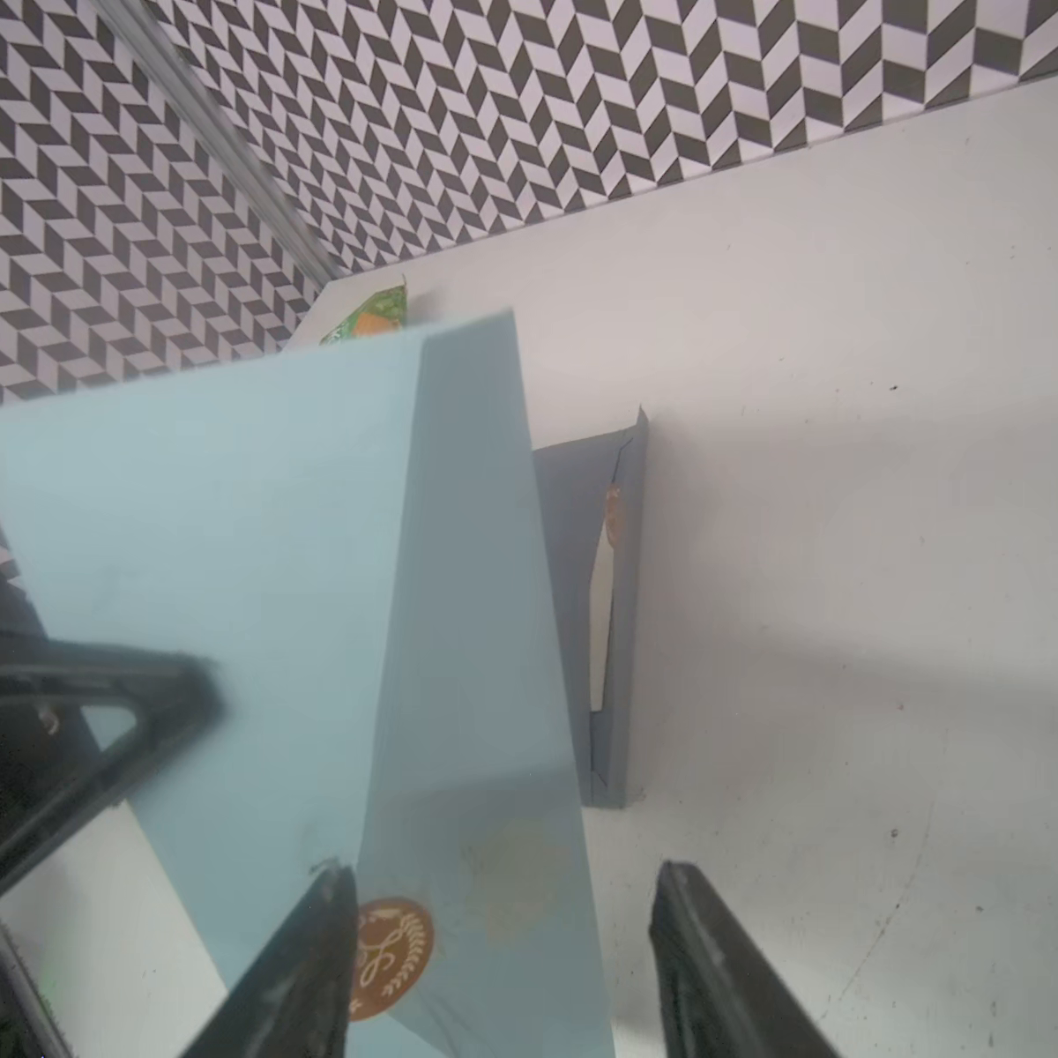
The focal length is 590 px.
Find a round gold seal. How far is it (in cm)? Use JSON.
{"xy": [391, 951], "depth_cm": 12.1}
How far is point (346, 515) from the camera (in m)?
0.105
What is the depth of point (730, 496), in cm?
31.0
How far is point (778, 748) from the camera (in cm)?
24.0
